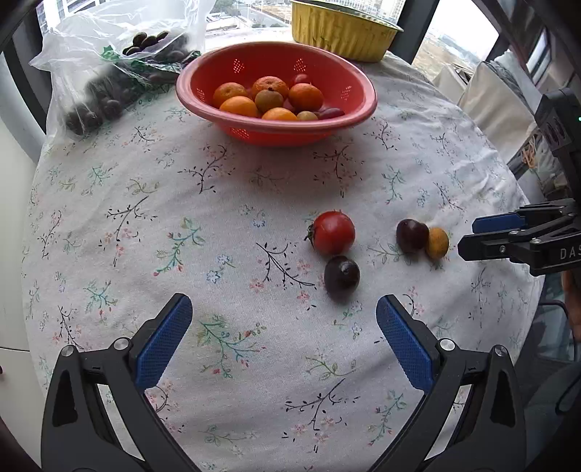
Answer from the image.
From this photo, how wide is the red tomato at x=331, y=233 (centimetres)?
3.1 cm
Which has the larger distance to the camera, the red tomato at x=331, y=233 or the red colander bowl?
The red colander bowl
